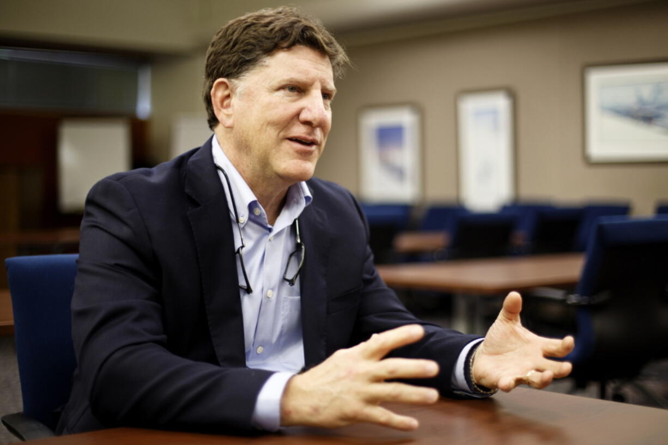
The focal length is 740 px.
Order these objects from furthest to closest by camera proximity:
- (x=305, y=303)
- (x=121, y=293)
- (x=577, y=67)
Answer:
(x=577, y=67) > (x=305, y=303) > (x=121, y=293)

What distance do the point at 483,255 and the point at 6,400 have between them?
3824 mm

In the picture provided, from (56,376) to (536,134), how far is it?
302 inches

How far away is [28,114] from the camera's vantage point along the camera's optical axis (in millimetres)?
9875

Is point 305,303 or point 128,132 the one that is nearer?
point 305,303

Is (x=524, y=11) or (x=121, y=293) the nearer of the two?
(x=121, y=293)

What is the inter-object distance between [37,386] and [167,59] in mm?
9621

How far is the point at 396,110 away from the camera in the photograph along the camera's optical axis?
388 inches

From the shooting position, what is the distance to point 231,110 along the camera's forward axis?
5.34ft

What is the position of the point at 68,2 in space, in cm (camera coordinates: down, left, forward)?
(-270, 326, 912)

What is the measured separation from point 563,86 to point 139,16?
17.8 feet

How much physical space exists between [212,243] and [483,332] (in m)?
3.80

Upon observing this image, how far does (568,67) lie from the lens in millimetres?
8273

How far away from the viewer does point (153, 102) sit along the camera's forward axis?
36.1ft

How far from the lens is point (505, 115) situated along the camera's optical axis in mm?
8820

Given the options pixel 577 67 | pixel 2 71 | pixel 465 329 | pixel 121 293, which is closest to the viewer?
pixel 121 293

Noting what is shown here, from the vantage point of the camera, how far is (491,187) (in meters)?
8.98

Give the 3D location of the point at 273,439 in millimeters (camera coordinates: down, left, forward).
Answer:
(306, 85, 1043)

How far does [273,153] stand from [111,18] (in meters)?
8.72

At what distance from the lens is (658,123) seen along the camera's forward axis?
24.8 feet

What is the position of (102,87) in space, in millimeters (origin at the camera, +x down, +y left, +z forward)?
(-1953, 3350, 10711)

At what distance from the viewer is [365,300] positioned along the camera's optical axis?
1703 mm

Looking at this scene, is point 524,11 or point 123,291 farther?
point 524,11
